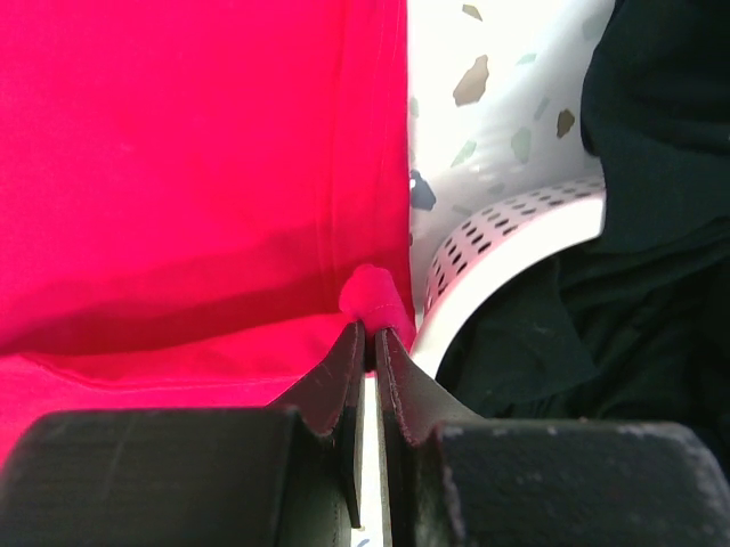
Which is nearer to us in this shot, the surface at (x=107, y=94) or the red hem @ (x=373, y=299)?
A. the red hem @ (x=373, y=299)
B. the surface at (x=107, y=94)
A
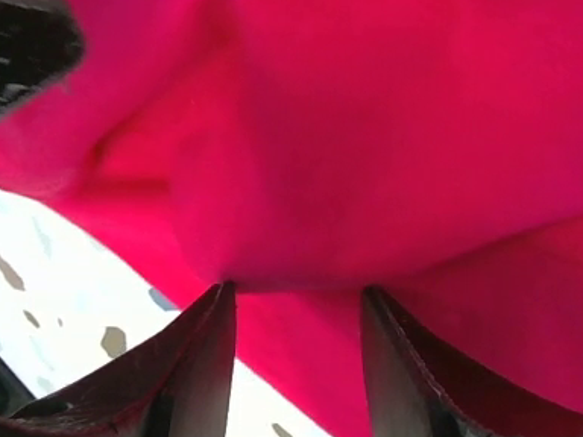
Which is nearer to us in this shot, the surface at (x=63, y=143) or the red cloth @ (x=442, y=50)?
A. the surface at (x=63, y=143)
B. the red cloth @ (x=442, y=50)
B
